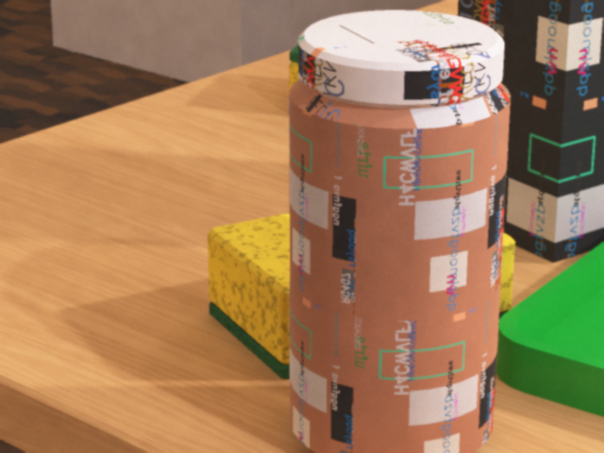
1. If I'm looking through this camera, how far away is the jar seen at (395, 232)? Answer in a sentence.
From the viewpoint of this photo, the jar seen at (395, 232) is 52.2 centimetres away.
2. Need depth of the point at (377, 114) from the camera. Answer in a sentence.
The distance between the lens and the point at (377, 114) is 51.1 centimetres.
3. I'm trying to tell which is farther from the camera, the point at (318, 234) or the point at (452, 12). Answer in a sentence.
Out of the point at (318, 234) and the point at (452, 12), the one further from the camera is the point at (452, 12).
